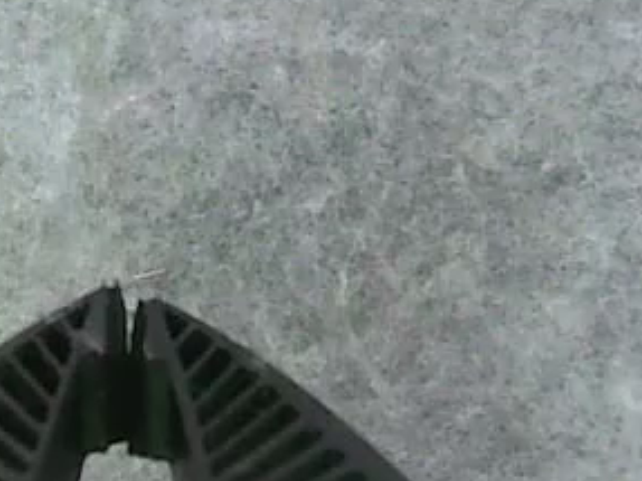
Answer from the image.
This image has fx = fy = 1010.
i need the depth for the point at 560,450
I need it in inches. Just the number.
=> 6.6
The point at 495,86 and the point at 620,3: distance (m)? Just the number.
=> 0.026
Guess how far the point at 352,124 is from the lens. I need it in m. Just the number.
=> 0.172
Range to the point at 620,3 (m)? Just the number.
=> 0.179
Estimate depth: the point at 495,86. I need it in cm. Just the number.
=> 17.5
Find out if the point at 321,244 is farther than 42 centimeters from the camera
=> no
